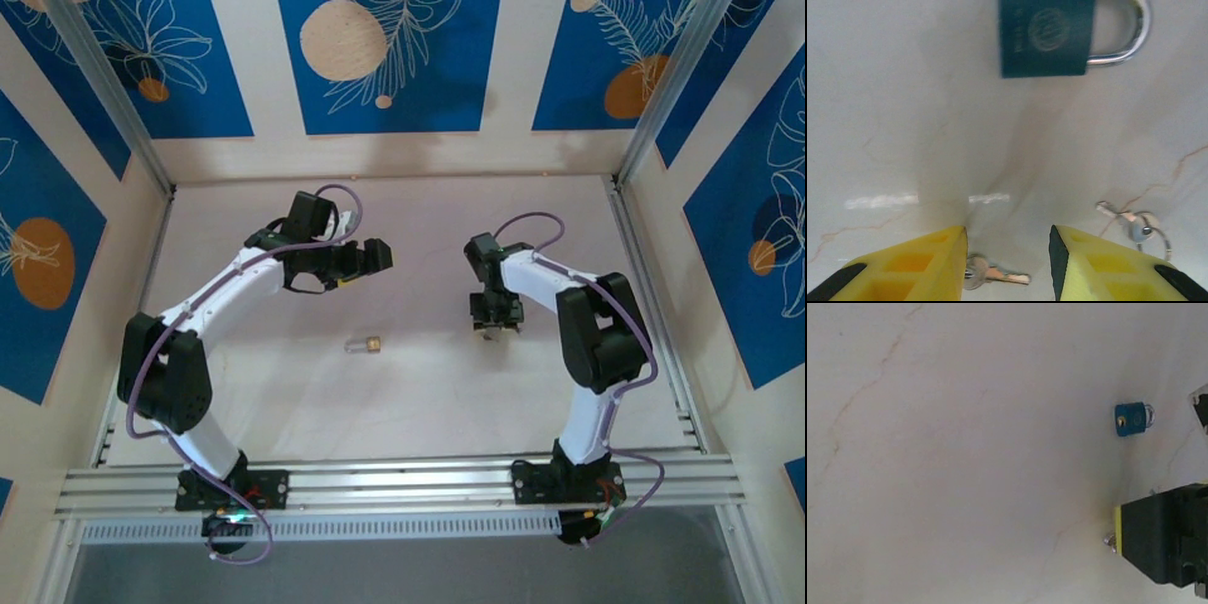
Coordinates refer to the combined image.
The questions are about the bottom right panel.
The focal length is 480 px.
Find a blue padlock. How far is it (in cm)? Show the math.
Pixel: (1135, 418)
Edges: (1132, 403), (1137, 434)
Apparent span = sqrt((1137 - 1132)^2 + (434 - 403)^2) = 31 px
True span ≈ 2.4 cm
Depth = focal length * true span / apparent span = 480 * 2.4 / 31 = 37.2 cm
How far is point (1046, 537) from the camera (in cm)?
32.2
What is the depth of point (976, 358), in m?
0.281
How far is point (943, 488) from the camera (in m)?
0.270
